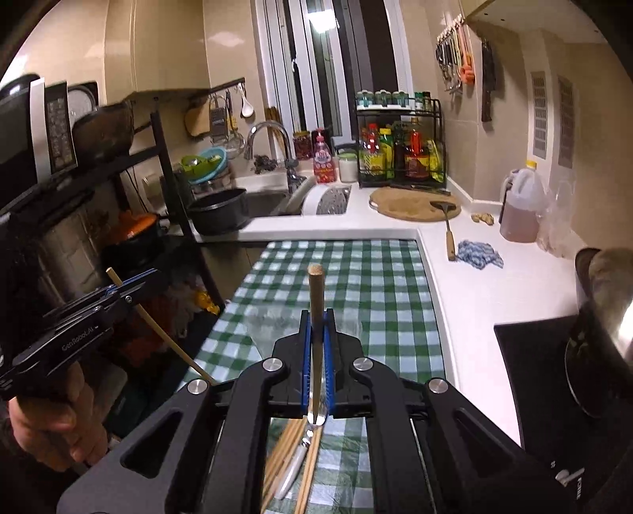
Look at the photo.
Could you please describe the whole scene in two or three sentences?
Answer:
A black gripper reaches over a green and white checkered cloth in a kitchen, with wooden sticks and metal utensils in front of it. A white countertop runs behind and to the right, holding a sink, a rack of bottles and jars, a round wooden board and a dark cooktop with a pan. On the left, black shelves hold pots and other kitchen items, and a hand holds a black device.
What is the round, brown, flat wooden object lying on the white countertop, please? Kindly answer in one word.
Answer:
Board
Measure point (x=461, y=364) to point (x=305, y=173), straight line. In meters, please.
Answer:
1.098
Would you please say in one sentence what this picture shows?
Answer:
The picture shows a black gripper working above a checkered cloth with utensils on it in a cluttered home kitchen.
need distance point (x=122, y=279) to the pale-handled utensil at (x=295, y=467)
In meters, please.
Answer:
0.764
